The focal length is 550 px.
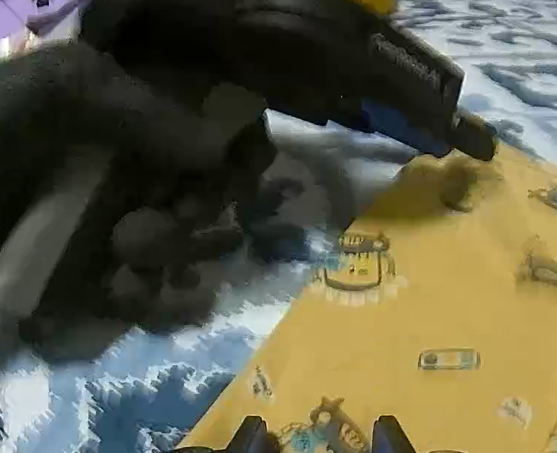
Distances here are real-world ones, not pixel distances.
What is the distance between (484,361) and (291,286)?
0.079 m

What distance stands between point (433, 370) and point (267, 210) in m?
0.115

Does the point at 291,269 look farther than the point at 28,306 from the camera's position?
Yes

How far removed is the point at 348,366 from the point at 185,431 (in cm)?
5.5

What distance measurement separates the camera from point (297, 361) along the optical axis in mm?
174

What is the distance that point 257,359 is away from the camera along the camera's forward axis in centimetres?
17.7

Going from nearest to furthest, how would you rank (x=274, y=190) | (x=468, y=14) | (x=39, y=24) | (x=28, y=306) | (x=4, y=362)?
(x=28, y=306)
(x=4, y=362)
(x=274, y=190)
(x=39, y=24)
(x=468, y=14)

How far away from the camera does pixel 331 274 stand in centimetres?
20.4

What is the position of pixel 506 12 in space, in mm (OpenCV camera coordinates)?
(229, -229, 510)

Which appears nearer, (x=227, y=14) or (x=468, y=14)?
(x=227, y=14)

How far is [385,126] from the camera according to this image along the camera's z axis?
0.214 meters

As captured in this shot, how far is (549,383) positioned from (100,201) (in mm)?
153

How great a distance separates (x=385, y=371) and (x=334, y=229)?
0.081m

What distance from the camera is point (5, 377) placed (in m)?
0.191

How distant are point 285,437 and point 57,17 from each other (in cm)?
36.7

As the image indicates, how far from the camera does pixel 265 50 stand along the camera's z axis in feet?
0.573

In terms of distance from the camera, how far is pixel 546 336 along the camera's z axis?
0.534 ft

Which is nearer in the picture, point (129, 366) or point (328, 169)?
point (129, 366)

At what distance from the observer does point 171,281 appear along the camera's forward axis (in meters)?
0.223

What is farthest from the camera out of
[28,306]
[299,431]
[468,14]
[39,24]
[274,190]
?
[468,14]

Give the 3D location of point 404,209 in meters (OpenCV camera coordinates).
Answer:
(0.053, -0.008, 0.230)

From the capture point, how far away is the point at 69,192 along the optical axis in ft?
0.562

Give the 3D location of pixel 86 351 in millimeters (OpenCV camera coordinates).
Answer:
(-73, 45, 196)
